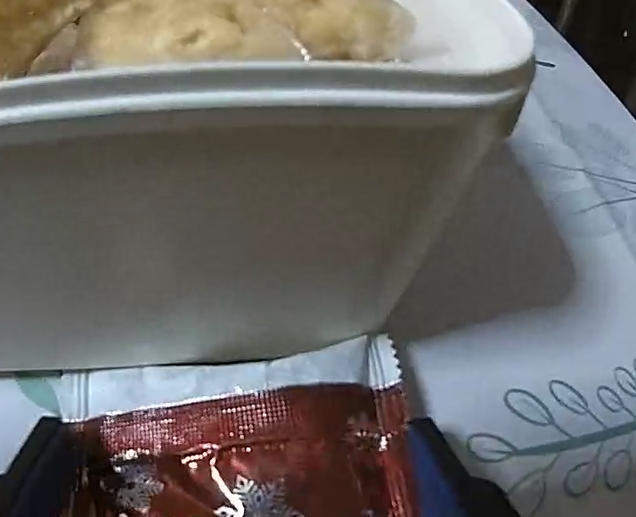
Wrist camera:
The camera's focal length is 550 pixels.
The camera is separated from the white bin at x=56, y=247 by three inches.
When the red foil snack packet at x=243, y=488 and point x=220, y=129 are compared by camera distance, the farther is the red foil snack packet at x=243, y=488.
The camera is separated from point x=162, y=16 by four inches.
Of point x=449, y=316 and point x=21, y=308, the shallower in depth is point x=21, y=308.
